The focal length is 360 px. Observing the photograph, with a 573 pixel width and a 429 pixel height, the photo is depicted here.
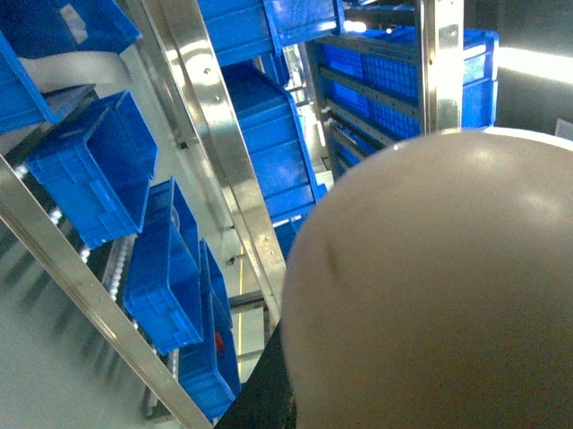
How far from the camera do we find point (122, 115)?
1.660 metres

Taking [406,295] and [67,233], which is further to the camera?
[67,233]

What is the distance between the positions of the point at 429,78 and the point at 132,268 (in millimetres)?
1203

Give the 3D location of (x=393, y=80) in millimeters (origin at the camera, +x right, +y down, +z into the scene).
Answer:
(327, -480, 1207)

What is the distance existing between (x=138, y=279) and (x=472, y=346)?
140.5cm

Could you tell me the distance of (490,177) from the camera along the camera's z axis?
0.066 metres

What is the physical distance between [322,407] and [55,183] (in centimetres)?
115.9

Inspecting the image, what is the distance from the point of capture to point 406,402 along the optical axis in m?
0.060

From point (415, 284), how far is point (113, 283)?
135.3cm

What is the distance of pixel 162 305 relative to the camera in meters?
1.273

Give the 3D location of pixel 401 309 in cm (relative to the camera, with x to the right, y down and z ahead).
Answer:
(1.8, 1.5, 6.2)

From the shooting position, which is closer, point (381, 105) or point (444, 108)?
point (444, 108)

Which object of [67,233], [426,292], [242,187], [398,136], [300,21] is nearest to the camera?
[426,292]

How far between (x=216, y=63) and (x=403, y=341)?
0.830 metres

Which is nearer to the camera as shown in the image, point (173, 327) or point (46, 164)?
point (46, 164)

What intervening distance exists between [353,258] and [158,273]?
135.5cm

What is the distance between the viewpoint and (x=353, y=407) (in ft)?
0.211

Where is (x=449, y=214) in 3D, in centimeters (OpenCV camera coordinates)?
(2.8, -0.1, 6.4)

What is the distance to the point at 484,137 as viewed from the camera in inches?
2.88

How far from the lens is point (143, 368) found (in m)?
1.307

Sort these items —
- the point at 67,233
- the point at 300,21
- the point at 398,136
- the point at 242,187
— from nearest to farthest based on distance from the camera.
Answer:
the point at 300,21 < the point at 242,187 < the point at 67,233 < the point at 398,136

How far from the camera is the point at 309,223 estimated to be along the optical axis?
8.3cm

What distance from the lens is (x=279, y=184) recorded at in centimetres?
100.4
